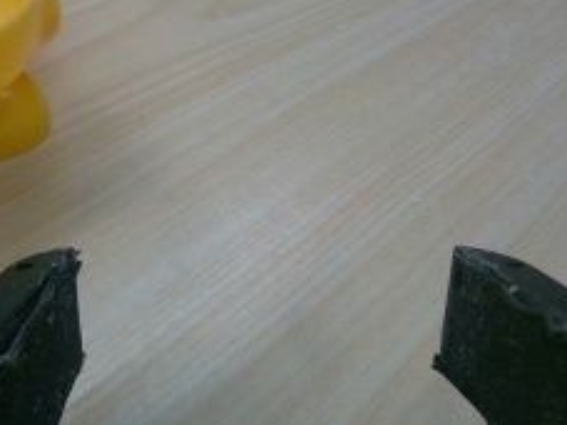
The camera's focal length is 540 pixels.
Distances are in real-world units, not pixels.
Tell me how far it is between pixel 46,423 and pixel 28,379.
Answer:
0.4 in
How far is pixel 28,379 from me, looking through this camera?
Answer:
2.9 in
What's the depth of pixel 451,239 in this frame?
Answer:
8.9 in
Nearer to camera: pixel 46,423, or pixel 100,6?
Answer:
Pixel 46,423
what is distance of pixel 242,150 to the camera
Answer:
8.9 in
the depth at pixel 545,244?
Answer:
9.4 in
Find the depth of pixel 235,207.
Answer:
8.1 in
